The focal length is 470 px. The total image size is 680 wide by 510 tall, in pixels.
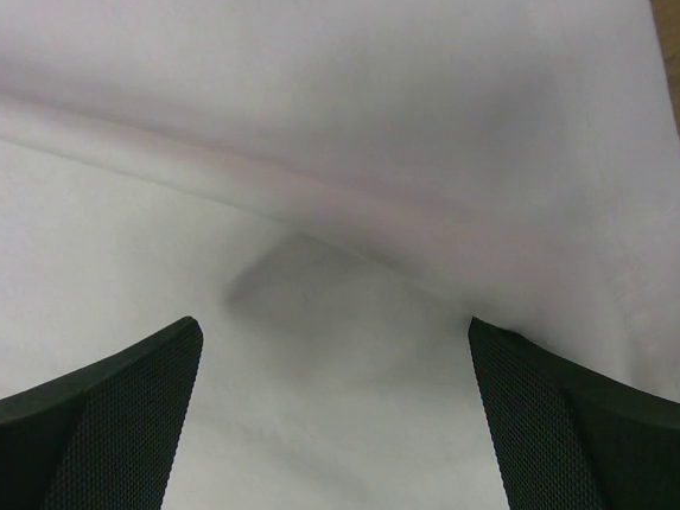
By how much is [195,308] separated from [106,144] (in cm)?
6.2

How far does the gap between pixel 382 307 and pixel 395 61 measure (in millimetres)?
74

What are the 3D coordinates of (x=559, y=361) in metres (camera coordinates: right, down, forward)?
(0.049, 0.024, 0.101)

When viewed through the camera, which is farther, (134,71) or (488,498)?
(488,498)

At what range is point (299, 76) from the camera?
5.19 inches

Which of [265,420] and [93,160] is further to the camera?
[265,420]

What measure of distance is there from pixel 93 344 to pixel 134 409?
9.7 cm

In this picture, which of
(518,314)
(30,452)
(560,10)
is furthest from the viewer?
(518,314)

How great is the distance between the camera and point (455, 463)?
0.555 ft

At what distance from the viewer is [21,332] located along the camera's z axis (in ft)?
0.633

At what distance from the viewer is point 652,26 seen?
11.0 cm

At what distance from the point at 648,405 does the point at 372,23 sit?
107 mm

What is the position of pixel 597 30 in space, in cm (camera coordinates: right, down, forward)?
(6.3, -5.5, 11.3)

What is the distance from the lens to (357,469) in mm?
181

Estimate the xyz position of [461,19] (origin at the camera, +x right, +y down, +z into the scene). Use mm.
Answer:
(31, -60, 118)

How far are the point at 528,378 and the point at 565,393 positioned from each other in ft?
0.049

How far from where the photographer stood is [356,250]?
146 millimetres

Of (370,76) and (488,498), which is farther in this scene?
(488,498)

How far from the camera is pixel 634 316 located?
5.31 inches

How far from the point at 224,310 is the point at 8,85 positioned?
0.329 ft

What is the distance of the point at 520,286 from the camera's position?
13.6 cm

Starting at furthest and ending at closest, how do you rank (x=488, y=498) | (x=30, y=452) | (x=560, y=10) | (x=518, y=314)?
1. (x=488, y=498)
2. (x=518, y=314)
3. (x=560, y=10)
4. (x=30, y=452)

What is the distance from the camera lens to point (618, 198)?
125 mm
